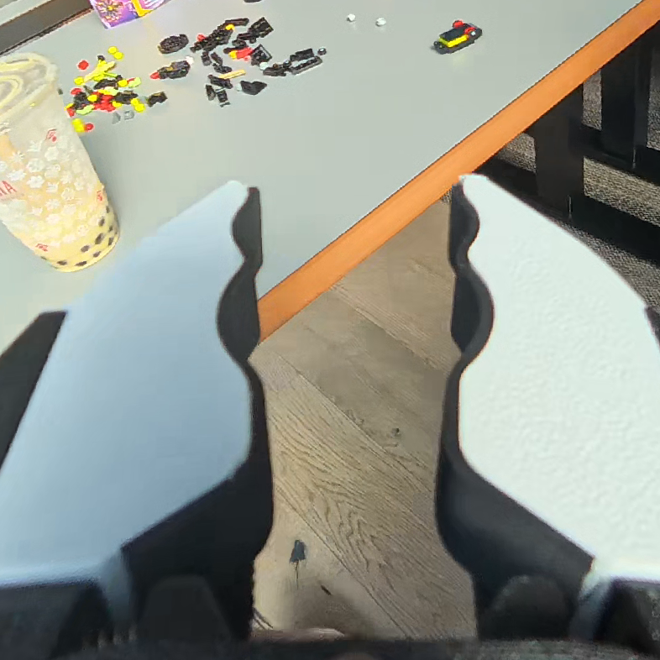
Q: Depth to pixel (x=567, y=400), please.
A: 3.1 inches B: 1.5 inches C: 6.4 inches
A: A
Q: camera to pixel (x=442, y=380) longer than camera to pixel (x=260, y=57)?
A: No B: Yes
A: B
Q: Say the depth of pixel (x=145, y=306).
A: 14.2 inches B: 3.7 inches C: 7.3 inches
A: B
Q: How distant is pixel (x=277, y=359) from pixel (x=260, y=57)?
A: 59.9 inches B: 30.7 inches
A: B
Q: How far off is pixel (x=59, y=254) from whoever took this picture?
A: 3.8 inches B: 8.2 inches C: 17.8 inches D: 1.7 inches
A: C
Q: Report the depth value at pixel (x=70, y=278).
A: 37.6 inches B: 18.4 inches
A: B
